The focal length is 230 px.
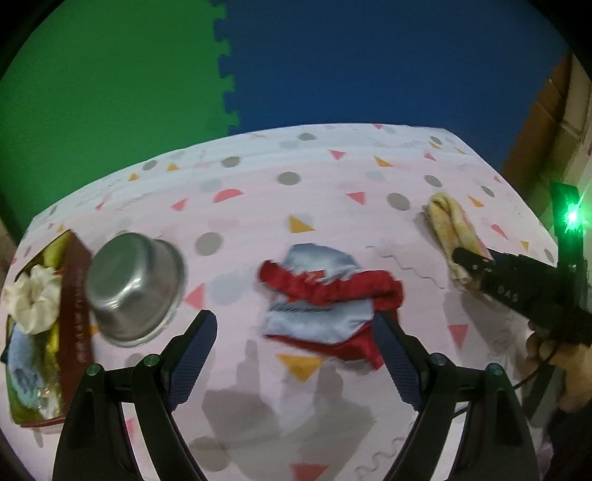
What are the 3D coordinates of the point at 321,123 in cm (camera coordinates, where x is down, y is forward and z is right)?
(-25.8, 41.1, 5.4)

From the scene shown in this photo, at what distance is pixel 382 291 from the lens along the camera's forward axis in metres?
0.154

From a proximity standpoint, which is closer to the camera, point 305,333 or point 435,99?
point 305,333

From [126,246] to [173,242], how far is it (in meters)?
0.061

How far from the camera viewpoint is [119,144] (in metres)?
0.316

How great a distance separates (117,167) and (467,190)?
667mm

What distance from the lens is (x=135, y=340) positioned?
160 millimetres

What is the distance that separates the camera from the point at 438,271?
0.202 m

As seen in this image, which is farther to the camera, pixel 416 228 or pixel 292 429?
pixel 416 228

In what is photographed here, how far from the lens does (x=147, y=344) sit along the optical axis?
16.0 cm

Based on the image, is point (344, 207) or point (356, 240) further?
point (344, 207)

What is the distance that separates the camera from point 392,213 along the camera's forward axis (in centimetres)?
25.2

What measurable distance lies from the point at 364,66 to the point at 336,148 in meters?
0.204

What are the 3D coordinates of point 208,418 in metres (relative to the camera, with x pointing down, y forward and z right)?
(0.124, 0.126, -0.064)

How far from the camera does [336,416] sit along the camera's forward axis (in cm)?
12.9

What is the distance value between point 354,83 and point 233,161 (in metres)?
0.288

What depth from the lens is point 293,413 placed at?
132mm

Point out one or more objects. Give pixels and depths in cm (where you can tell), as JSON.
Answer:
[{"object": "upturned steel bowl", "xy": [133, 288], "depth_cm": 15.4}, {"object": "pink patterned cloth", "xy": [332, 193], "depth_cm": 27.4}, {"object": "gold tray", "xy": [74, 296]}, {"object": "cream cloth", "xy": [32, 296]}, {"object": "light-blue cloth", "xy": [21, 351]}]
